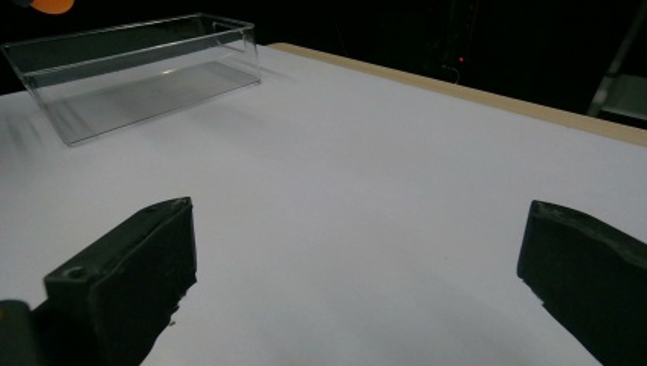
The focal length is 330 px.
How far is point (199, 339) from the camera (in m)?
0.174
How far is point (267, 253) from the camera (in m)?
0.219
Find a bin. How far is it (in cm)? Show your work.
Location: (138, 72)
Opposite edges: (33, 95), (257, 58)
Apparent size = sqrt((257 - 33)^2 + (95 - 58)^2) = 227 px
Actual size: about 25.0 cm
Depth = focal length * actual size / apparent size = 330 * 25.0 / 227 = 36.3 cm
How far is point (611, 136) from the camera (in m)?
0.345
